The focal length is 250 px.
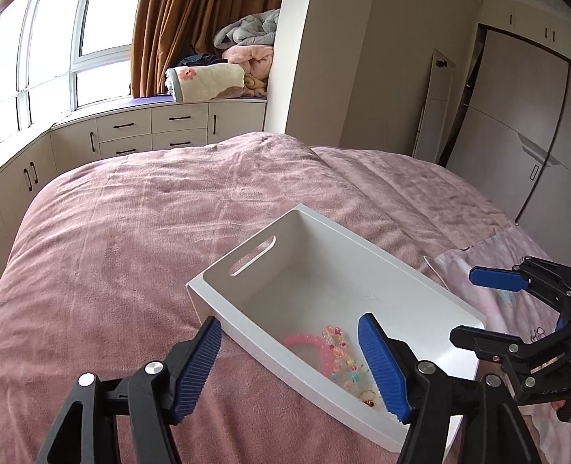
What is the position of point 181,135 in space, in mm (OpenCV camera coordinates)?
(-637, -605, 1362)

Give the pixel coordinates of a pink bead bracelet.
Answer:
(320, 344)

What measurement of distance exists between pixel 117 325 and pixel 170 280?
3.93 inches

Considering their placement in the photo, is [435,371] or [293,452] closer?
[435,371]

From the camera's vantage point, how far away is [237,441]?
0.178 metres

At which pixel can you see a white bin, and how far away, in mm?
[220, 300], 212 mm

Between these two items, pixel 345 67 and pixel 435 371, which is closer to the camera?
pixel 435 371

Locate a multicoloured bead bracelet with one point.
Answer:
[342, 353]

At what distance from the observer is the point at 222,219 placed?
0.433 meters

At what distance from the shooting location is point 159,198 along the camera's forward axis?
45.4cm

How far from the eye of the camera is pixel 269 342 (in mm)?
186

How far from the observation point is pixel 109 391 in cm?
5.8

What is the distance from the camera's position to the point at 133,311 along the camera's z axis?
0.868ft

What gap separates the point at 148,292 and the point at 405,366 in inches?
12.65

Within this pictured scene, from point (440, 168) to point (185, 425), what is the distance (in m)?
1.396

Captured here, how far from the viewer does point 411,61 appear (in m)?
1.341

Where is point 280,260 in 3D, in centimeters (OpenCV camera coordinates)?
(-0.7, 3.9, 34.8)

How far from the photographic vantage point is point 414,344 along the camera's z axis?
28.5cm

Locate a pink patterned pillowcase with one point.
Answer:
[500, 296]

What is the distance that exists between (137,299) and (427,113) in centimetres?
219.5

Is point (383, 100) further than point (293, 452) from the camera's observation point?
Yes
